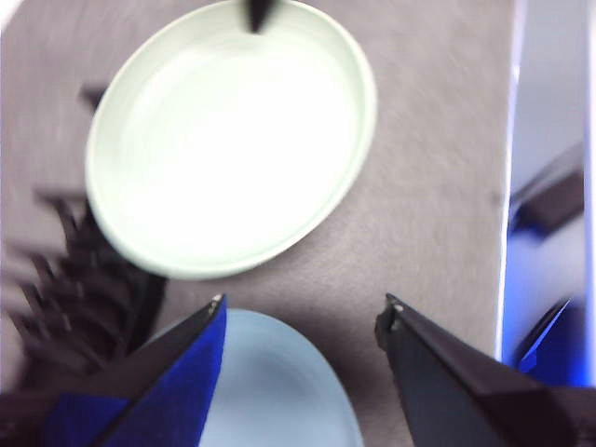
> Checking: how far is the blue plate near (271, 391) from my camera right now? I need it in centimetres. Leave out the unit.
29.8
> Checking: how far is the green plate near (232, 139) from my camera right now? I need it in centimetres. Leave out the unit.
32.5
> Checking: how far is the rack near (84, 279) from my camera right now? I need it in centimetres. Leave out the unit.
33.7
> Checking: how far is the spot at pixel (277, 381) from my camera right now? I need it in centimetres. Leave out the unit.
29.9
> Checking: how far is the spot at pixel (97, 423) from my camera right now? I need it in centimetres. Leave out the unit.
6.4
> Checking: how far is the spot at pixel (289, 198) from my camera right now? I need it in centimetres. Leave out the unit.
33.8
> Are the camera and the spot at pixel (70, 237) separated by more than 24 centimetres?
yes
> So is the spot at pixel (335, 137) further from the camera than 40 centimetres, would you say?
no
